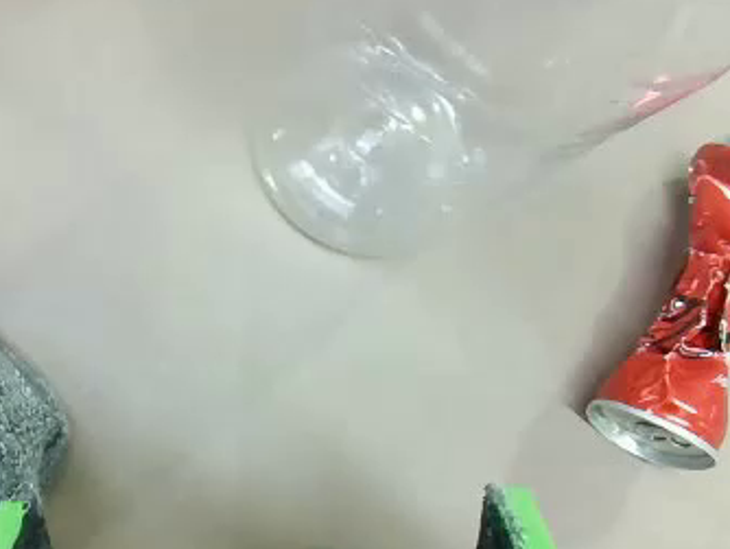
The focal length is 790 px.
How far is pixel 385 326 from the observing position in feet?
0.884

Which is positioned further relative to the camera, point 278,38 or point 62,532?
point 278,38

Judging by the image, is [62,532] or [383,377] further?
[383,377]

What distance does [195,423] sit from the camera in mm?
245

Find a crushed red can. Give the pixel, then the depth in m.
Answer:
[700,302], 0.261 m

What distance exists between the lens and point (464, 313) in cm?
27.9

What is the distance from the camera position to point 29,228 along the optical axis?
240 mm

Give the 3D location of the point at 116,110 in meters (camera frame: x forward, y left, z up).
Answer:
(0.255, 0.083, 0.056)

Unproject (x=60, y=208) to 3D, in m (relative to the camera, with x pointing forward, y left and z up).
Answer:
(0.244, 0.098, 0.022)

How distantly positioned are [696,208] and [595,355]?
6.9 cm

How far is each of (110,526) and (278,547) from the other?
5.5 centimetres

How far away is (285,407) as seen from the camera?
25.5 cm

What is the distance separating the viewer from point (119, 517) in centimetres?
23.3

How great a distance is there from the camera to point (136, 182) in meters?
0.253

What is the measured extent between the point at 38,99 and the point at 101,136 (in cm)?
2.6

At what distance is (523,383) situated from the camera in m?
0.281

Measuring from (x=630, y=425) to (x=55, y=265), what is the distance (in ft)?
0.670

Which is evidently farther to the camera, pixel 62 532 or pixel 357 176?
pixel 357 176
